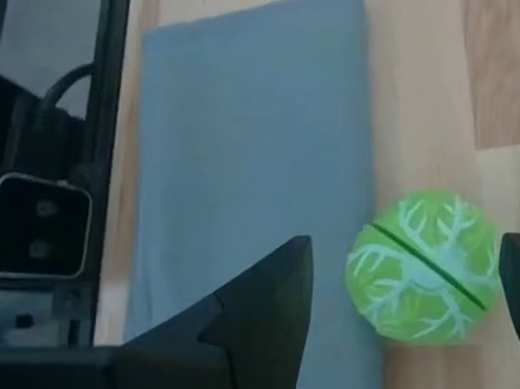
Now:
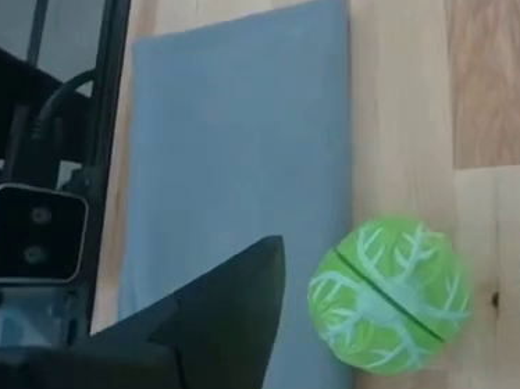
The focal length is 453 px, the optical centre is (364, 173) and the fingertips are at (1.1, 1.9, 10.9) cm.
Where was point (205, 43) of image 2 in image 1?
[218, 32]
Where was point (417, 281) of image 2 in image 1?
[461, 248]
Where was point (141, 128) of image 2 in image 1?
[151, 118]
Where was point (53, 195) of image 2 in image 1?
[58, 187]
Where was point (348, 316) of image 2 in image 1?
[393, 285]
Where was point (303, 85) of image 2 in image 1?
[323, 72]
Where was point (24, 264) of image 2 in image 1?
[29, 259]
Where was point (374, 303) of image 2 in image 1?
[420, 271]
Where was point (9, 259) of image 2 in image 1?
[14, 253]
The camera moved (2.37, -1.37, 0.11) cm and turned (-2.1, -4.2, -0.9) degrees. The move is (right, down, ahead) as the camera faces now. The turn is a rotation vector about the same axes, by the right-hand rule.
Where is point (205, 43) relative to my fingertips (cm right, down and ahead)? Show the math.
Same point in image 1: (218, 32)
Lens distortion: small
Without the rotation = (218, 32) rotated by (2.1, 4.2, 0.9) degrees = (255, 15)
Shift in x = 255 - 205 = 50 px
Pixels from centre = 255 - 364 = -109 px
Depth = (focal length · move right - pixels from centre · move ahead) / shift = (453 · 2.37 - (-109) · 0.11) / 50 = (1073.61 - (-11.99)) / 50 = 1085.6 / 50 = 21.7 cm
Right of the camera = (x - centre x) · depth / focal length = (205 - 364) · 21.7 / 453 = -7.6 cm
Down from the camera = (y - centre y) · depth / focal length = (43 - 173) · 21.7 / 453 = -6.2 cm
Offset = (right, down, depth) - fingertips = (-7.6, -6.2, 21.7) - (1.1, 1.9, 10.9) = (-8.7, -8.1, 10.8) cm
If I closed now, would that point be between the fingertips? no
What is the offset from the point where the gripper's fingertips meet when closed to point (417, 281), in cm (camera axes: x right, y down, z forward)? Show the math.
Same point in image 1: (461, 248)
Lens distortion: small
Without the rotation = (461, 248) rotated by (2.1, 4.2, 0.9) degrees = (495, 234)
Shift in x = 495 - 417 = 78 px
Pixels from centre = 495 - 364 = 131 px
Depth = (focal length · move right - pixels from centre · move ahead) / shift = (453 · 2.37 - 131 · 0.11) / 78 = (1073.61 - 14.41) / 78 = 1059.2 / 78 = 13.6 cm
Right of the camera = (x - centre x) · depth / focal length = (417 - 364) · 13.6 / 453 = 1.6 cm
Down from the camera = (y - centre y) · depth / focal length = (281 - 173) · 13.6 / 453 = 3.2 cm
Offset = (right, down, depth) - fingertips = (1.6, 3.2, 13.6) - (1.1, 1.9, 10.9) = (0.5, 1.3, 2.7) cm
If I closed now, would that point be between the fingertips? no
